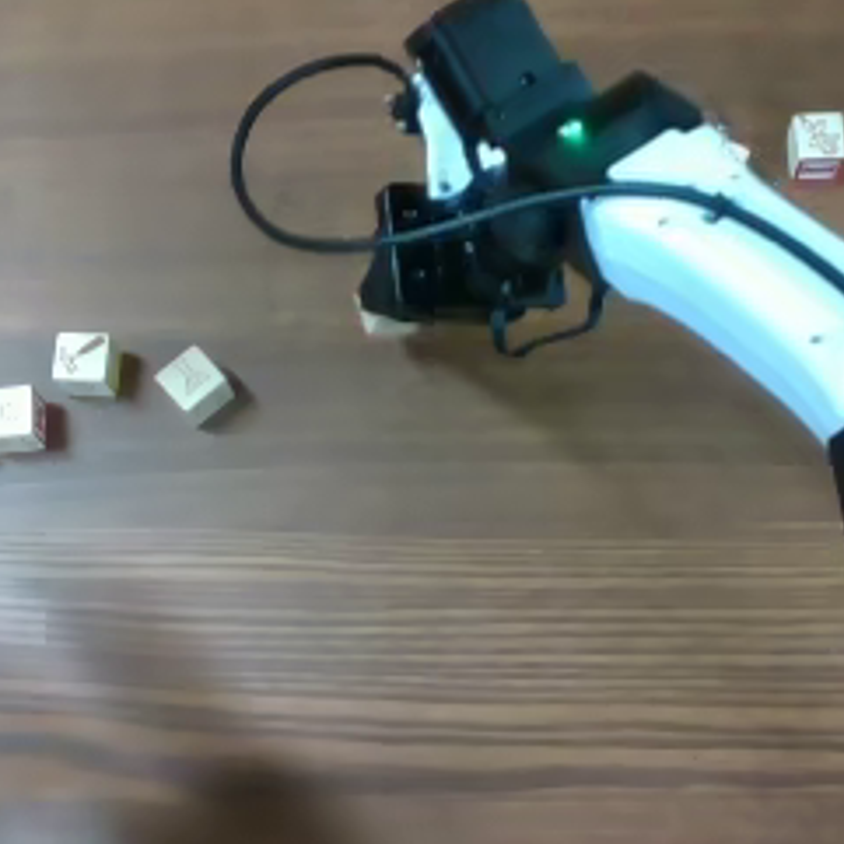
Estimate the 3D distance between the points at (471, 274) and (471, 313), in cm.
3.3
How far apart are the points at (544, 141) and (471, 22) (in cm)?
8.1
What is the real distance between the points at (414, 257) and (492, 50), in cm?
13.2
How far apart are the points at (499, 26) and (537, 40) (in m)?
0.018
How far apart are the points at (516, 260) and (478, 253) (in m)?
0.022
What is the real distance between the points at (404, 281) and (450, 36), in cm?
13.4
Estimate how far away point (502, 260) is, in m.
0.775
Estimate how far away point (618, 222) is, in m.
0.627
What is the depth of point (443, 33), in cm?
72.1
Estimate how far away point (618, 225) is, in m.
0.628
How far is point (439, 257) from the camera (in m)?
0.805
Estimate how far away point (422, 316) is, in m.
0.819
